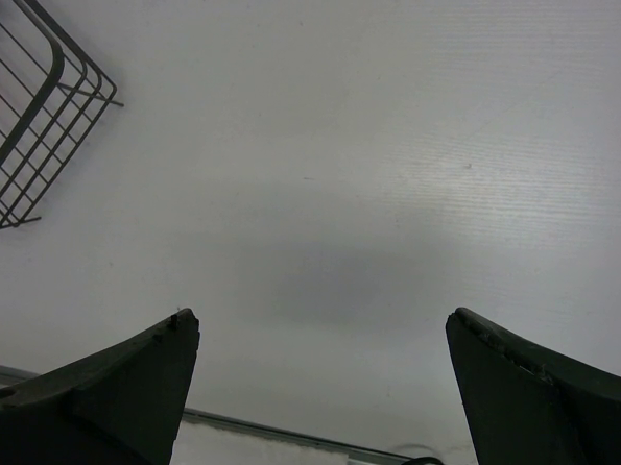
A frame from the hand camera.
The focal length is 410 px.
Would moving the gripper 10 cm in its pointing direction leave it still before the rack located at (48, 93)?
yes

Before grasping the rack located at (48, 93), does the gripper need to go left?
yes

